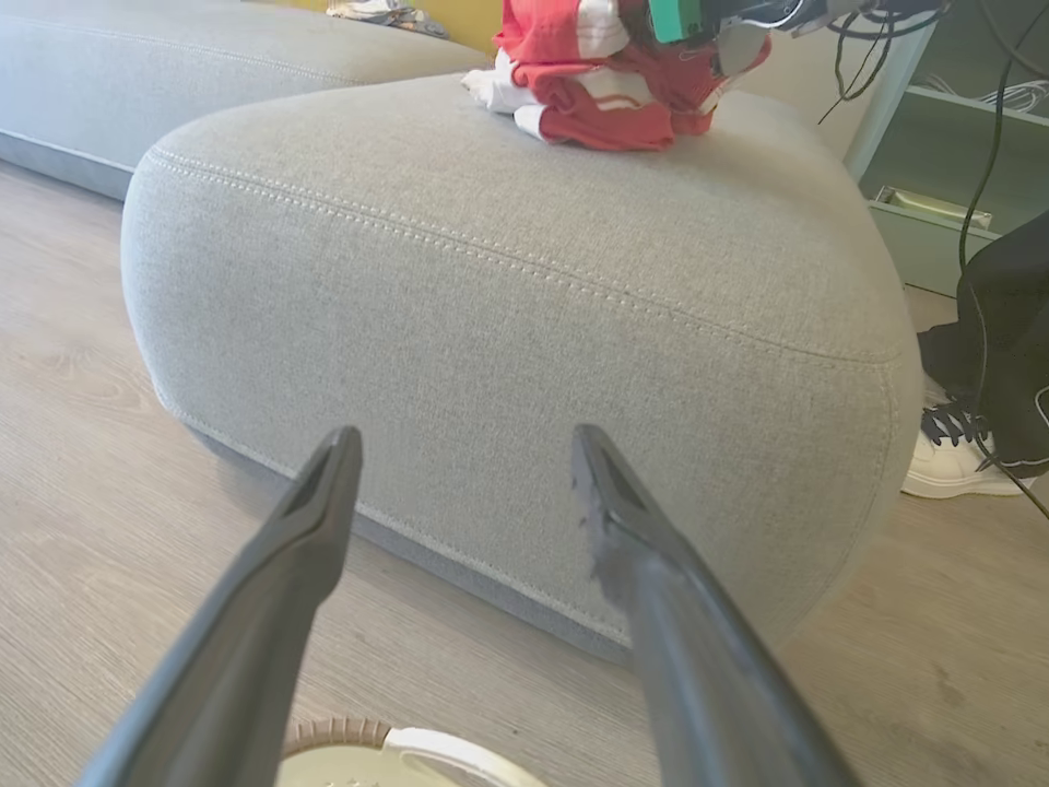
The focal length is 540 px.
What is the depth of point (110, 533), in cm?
50.1
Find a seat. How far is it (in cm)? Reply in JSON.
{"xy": [495, 329], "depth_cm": 29.0}
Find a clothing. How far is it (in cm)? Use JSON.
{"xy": [616, 100], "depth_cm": 34.7}
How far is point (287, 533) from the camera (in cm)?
7.9
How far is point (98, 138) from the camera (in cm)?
94.9
